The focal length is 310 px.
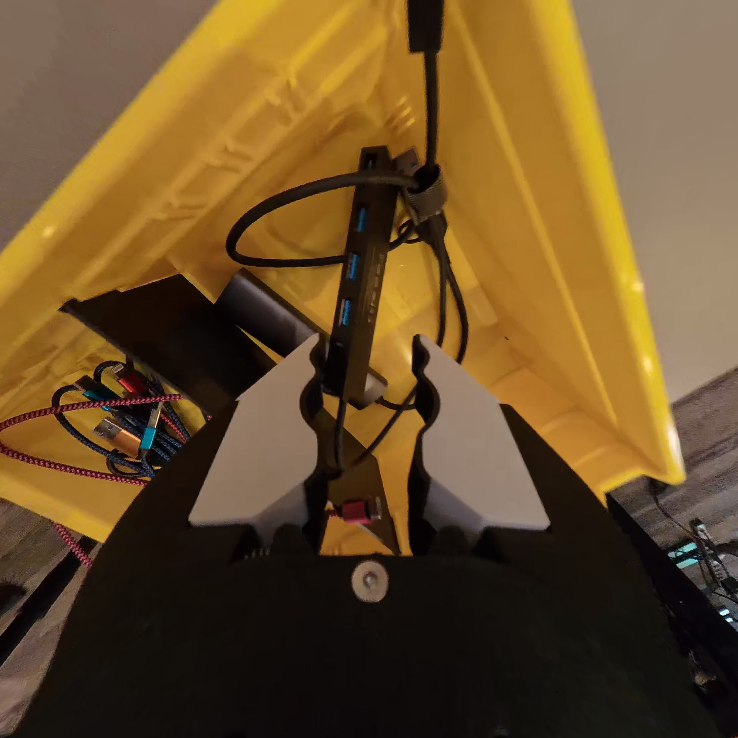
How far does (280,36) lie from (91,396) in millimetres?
193

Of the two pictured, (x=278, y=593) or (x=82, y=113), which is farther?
(x=82, y=113)

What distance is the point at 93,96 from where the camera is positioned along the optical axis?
0.440 feet

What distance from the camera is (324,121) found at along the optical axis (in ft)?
0.405

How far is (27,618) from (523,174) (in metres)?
0.784

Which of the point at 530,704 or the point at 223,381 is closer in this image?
the point at 530,704

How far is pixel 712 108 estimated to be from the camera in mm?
159

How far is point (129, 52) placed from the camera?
129 mm

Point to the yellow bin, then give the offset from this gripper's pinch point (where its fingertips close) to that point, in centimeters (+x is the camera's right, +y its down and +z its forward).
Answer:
[559, 319], offset (8.2, -0.7, -1.9)

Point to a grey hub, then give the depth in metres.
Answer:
(263, 303), 0.168 metres

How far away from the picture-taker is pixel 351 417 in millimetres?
226

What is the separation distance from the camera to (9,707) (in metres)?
1.784

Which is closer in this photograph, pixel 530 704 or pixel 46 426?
pixel 530 704

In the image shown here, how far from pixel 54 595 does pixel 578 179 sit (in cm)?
78.9

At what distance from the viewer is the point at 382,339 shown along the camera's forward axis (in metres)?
0.200

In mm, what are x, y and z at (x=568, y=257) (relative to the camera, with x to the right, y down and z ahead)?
(66, -37, 102)

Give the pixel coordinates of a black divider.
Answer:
(160, 319)

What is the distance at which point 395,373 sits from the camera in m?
0.214

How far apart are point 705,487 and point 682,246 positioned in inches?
80.48

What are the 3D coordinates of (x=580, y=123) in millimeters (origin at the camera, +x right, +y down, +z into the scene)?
(48, -55, 70)

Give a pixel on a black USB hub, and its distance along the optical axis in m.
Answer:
(361,275), 0.138 m
